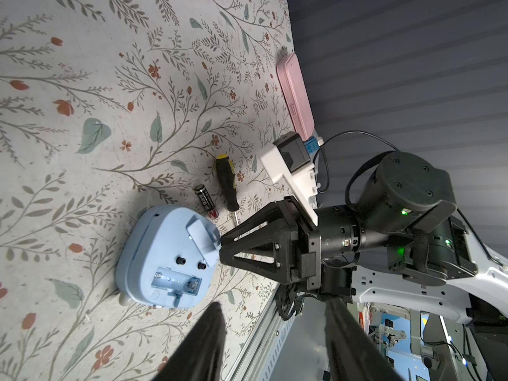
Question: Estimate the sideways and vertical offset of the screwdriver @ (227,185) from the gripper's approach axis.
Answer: 6.4 cm to the left and 4.4 cm down

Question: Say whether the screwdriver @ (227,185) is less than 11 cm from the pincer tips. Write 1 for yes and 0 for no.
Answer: 0

